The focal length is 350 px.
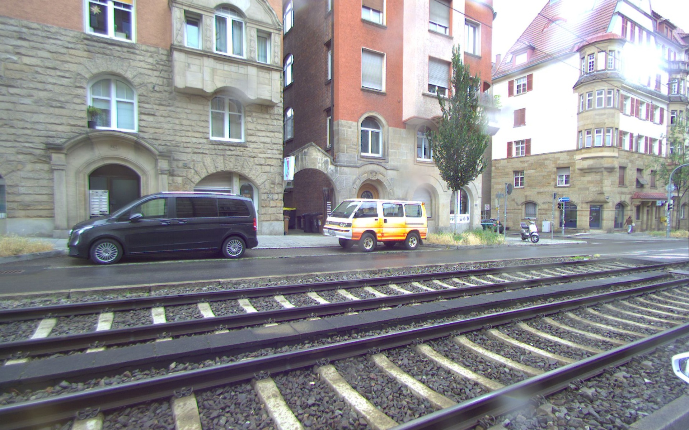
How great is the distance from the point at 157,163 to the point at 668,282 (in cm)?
1617

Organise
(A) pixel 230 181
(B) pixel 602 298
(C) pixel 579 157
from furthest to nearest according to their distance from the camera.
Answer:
(C) pixel 579 157 > (A) pixel 230 181 > (B) pixel 602 298

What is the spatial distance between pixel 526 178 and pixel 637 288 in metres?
33.0

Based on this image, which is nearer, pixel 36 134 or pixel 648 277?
pixel 648 277

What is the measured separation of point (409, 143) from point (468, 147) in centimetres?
398

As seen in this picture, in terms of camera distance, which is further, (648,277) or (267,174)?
(267,174)

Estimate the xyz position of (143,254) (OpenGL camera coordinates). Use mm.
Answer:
(-5997, -1032, -10399)

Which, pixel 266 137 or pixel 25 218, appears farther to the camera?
pixel 266 137

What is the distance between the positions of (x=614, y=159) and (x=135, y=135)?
38.4 m

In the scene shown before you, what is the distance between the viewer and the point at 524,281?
8110 millimetres

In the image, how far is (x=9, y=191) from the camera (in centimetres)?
1153

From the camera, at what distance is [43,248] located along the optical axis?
9.61m

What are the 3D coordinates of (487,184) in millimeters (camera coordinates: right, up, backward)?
(18190, 4095, -45912)

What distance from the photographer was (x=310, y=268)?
8.61 metres

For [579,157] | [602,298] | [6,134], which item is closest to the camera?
[602,298]

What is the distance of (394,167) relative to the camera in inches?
775

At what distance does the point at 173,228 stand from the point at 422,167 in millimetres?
14715

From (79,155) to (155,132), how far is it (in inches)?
102

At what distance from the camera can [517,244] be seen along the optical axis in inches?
681

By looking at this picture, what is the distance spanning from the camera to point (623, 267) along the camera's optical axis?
10551mm

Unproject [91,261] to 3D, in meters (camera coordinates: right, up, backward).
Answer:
(-6.54, -1.09, -9.03)

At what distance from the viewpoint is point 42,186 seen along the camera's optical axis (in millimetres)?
11944

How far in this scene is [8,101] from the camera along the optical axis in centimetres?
1145
